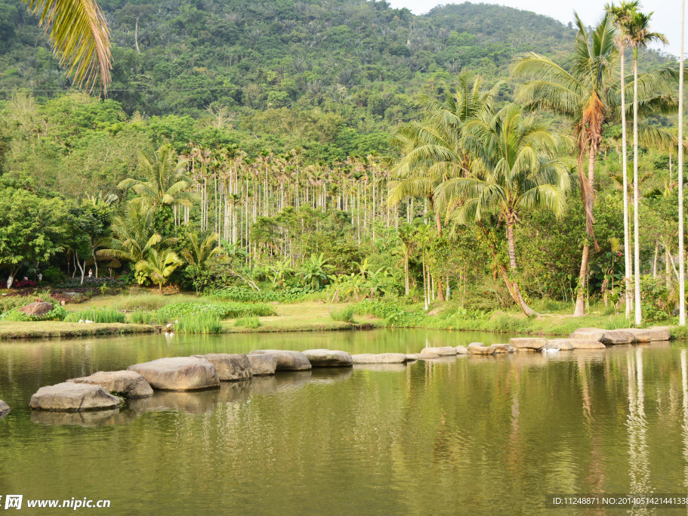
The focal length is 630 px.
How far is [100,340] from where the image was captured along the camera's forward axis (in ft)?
71.5

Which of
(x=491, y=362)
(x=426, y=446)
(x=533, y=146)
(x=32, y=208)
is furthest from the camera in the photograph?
(x=32, y=208)

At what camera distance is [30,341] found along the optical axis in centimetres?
2158

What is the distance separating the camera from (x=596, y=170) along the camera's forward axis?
38.9 meters

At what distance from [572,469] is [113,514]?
504cm

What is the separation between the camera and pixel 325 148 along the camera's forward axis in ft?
205

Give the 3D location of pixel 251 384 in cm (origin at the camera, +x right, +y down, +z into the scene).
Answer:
(-198, 271, 1354)

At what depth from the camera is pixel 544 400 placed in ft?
36.5

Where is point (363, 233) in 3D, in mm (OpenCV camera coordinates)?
(1371, -1690, 44079)

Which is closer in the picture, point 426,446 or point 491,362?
point 426,446

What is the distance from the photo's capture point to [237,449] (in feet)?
27.0

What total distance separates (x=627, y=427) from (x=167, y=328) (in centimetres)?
1906

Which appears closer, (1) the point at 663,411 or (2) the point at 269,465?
(2) the point at 269,465

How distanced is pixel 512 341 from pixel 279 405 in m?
9.96

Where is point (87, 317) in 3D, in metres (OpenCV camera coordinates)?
(-10.48, 2.43, 25.61)

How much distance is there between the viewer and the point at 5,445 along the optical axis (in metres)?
8.37

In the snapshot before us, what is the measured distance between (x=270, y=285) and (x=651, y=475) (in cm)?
3075

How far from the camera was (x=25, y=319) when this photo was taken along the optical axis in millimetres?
25152

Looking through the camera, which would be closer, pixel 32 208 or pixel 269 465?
pixel 269 465

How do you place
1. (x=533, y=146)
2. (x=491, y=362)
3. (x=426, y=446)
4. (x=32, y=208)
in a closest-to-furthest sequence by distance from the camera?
(x=426, y=446) < (x=491, y=362) < (x=533, y=146) < (x=32, y=208)

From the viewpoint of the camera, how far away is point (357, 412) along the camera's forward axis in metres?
10.4

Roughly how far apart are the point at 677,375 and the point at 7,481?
12668 millimetres

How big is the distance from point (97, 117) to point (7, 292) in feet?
111
